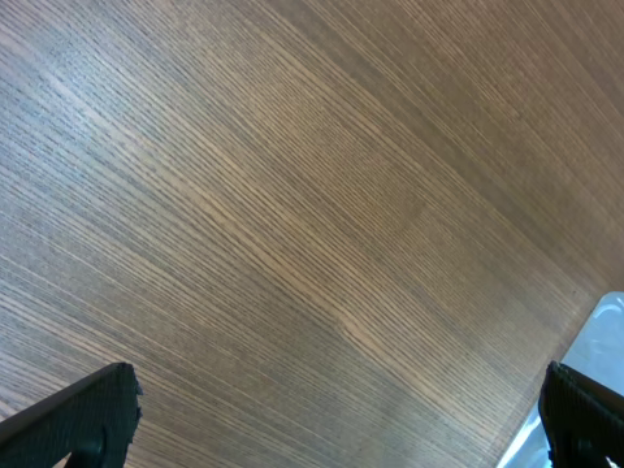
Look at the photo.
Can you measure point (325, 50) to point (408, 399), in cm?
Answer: 22.5cm
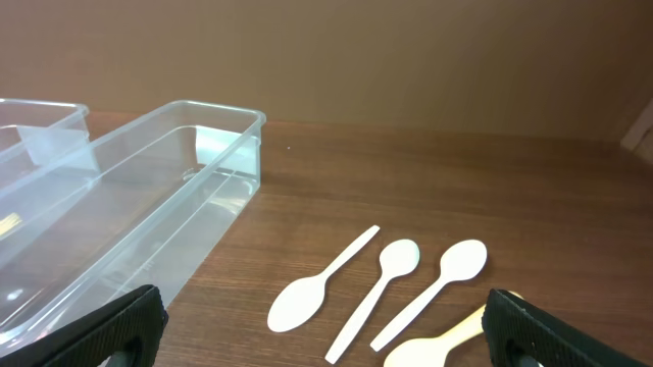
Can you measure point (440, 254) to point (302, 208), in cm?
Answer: 16.8cm
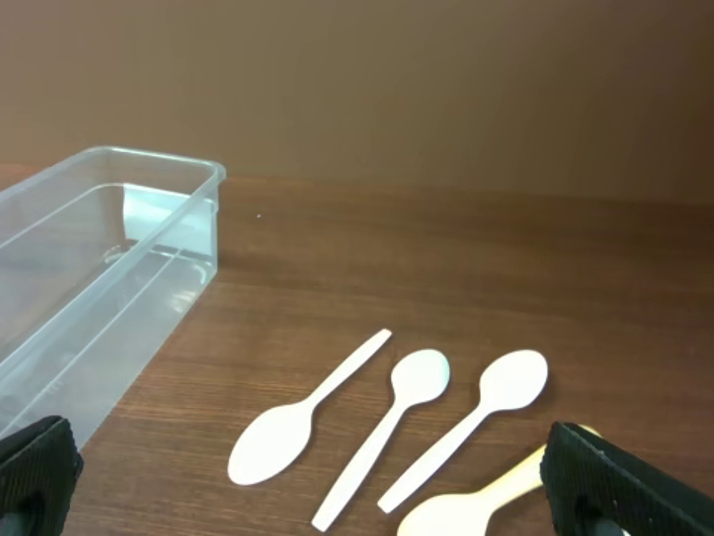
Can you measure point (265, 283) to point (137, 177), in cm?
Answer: 14.8cm
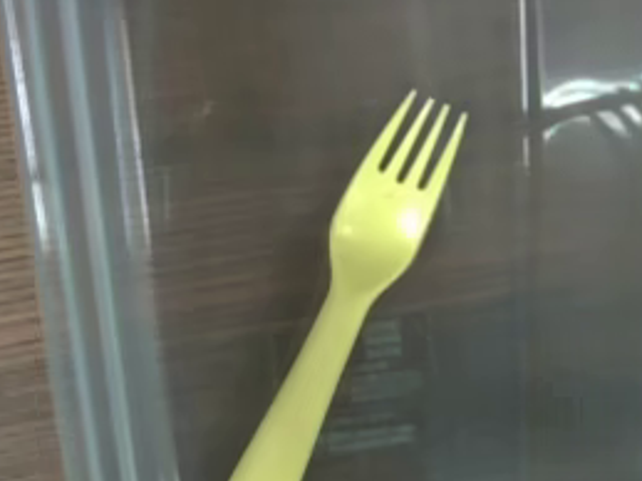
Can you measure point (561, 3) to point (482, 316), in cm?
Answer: 9.4cm
